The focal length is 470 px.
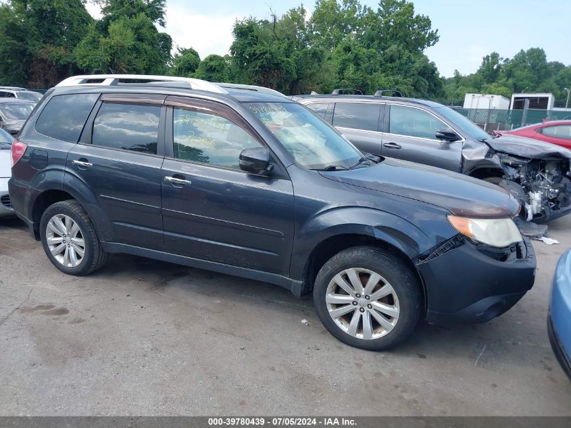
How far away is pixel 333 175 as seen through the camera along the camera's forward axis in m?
3.62

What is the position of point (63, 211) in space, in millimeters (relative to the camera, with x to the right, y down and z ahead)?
(-2131, -19, 4516)

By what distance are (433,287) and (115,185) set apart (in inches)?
111

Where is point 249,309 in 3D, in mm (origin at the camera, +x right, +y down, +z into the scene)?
(-320, 834, 4113)

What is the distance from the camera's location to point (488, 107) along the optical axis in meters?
38.2

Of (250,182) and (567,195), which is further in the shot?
(567,195)

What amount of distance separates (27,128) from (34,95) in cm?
1555

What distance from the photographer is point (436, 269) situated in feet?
10.4

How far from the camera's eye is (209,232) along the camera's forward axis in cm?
390

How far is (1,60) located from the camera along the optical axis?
2916 cm

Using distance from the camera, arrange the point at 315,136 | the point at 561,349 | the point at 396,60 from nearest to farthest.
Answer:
the point at 561,349, the point at 315,136, the point at 396,60

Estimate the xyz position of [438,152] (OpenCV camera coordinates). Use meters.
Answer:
(2.25, -0.90, 6.89)

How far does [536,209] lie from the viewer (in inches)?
265

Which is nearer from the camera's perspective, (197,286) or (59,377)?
(59,377)

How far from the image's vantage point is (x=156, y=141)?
13.6ft

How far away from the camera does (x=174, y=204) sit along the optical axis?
398cm

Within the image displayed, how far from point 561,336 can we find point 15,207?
16.3ft

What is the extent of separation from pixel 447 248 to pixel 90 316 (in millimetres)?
2881

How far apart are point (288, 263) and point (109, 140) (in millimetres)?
2091

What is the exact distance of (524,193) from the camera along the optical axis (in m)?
6.63

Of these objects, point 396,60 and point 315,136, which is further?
point 396,60

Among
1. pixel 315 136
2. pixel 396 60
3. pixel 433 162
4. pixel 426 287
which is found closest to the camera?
pixel 426 287

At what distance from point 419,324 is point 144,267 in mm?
2868
